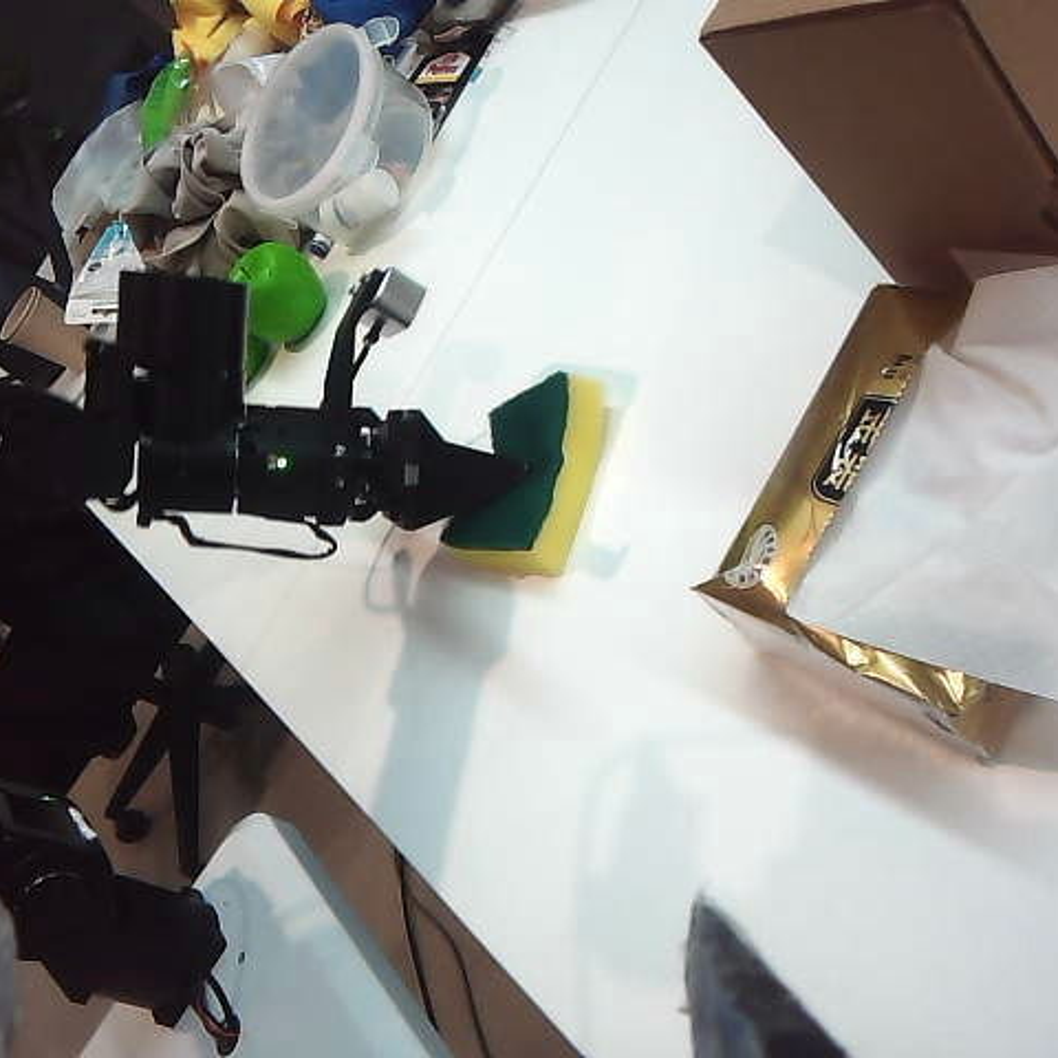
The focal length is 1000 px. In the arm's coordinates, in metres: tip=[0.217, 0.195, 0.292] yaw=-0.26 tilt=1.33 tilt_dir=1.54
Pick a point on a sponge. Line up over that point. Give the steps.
Sponge: pixel (552, 472)
Spot straight below the gripper: right of the image
Error right in the image ≈ -0.149 m
Error up in the image ≈ 0.313 m
Image right, in the arm's axes = (cos(yaw), sin(yaw)) = (cos(-0.26), sin(-0.26)) = (0.966, -0.257)
Image up, in the arm's axes = (-sin(yaw), cos(yaw)) = (0.257, 0.966)
Move = error right × image right + error up × image up = -0.149 × (0.966, -0.257) + 0.313 × (0.257, 0.966) = (-0.063, 0.341) m
Target = tip + move = (0.217, 0.195) + (-0.063, 0.341) = (0.154, 0.536) m
Length of the move = √((-0.063)² + 0.341²) = 0.347 m
Lined up to begin with (within 0.02 m)? 0.347 ≥ 0.02, so no
